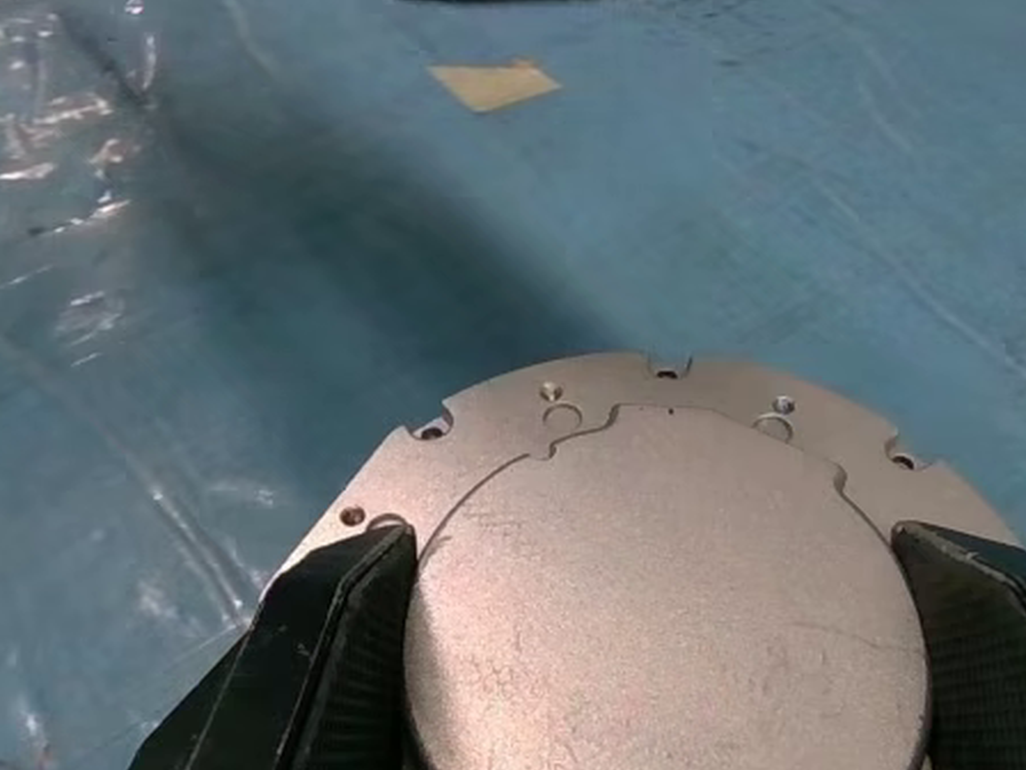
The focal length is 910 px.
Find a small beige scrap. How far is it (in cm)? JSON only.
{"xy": [486, 88], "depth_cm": 23.6}
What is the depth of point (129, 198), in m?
0.208
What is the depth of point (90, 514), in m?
0.152
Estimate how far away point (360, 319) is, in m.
0.180
